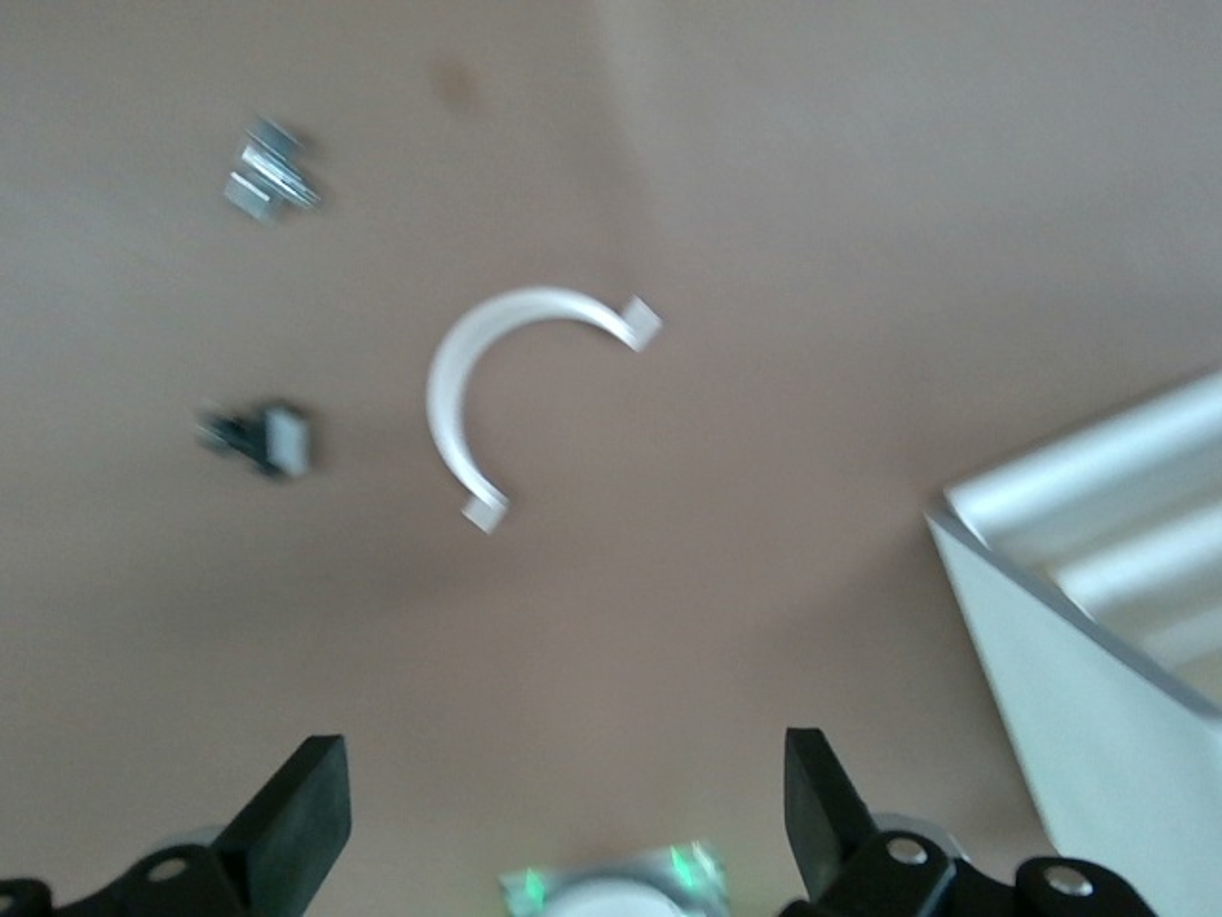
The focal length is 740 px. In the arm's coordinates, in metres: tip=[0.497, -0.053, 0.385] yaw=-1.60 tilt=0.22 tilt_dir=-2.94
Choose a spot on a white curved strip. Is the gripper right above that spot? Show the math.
White curved strip: pixel (503, 314)
Where the gripper would land: (574, 390)
Offset right in the picture ≈ -0.049 m
Offset up in the picture ≈ 0.057 m
Picture right, in the arm's axes = (cos(yaw), sin(yaw)) = (cos(-1.60), sin(-1.60)) = (-0.029, -1.000)
Picture up, in the arm's axes = (-sin(yaw), cos(yaw)) = (1.000, -0.029)
Move = offset right × picture right + offset up × picture up = -0.049 × (-0.029, -1.000) + 0.057 × (1.000, -0.029) = (0.058, 0.047) m
New position = tip + move = (0.497, -0.053) + (0.058, 0.047) = (0.555, -0.006) m
Distance to move = √(0.058² + 0.047²) = 0.075 m
Lined up (within 0.02 m)? 0.075 ≥ 0.02, so no
